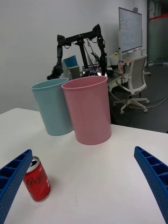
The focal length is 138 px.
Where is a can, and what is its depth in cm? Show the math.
Pixel: (37, 184)
Endpoints: (25, 184), (46, 174)
Size in pixels = sqrt((46 - 25)^2 + (184 - 174)^2) = 23 px
Physical size ≈ 5.3 cm
Distance = focal length * physical size / size in pixels = 138 * 5.3 / 23 = 31.8 cm
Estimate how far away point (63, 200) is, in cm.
33.4
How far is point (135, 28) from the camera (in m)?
3.769
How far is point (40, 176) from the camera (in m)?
0.324
